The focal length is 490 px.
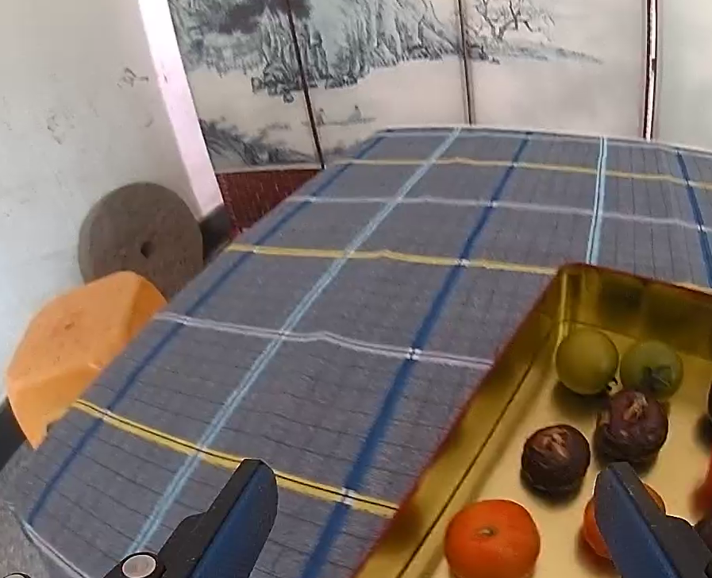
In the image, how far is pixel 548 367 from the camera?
273mm

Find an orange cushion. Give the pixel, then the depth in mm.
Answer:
[74,344], 735 mm

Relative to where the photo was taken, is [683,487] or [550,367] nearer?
[683,487]

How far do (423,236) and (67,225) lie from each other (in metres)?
1.387

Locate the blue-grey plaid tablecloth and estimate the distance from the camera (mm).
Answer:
[431,240], 424 mm

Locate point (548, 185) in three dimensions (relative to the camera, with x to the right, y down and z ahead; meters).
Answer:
(0.198, -0.113, 0.478)

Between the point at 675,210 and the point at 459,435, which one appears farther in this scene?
the point at 675,210

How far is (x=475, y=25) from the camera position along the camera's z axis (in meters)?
1.038

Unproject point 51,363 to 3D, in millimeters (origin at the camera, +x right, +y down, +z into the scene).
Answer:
(-521, 109, 704)

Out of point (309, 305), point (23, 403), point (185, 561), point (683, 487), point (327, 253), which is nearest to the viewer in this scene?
point (185, 561)

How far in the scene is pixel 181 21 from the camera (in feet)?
4.635

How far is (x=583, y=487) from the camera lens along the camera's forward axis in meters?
0.206

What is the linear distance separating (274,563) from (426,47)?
4.031 ft

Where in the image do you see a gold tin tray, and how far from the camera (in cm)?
(478, 423), 22.2 cm

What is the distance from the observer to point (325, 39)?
1.260 meters

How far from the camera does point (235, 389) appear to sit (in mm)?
322

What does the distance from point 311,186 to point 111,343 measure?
0.414 m

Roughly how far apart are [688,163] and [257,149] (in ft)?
4.571

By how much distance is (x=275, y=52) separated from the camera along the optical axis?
1.354 m

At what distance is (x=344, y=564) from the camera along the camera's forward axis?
0.670 feet

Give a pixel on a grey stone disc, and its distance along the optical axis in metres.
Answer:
(140, 240), 1.532 metres
